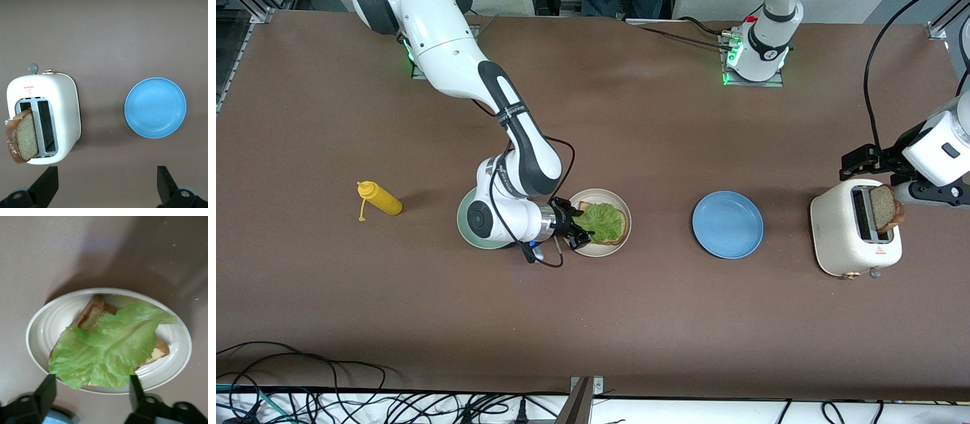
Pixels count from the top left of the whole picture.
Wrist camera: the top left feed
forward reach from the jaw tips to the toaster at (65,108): 260 mm
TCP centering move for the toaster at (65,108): 124 mm to the left; 32 mm up
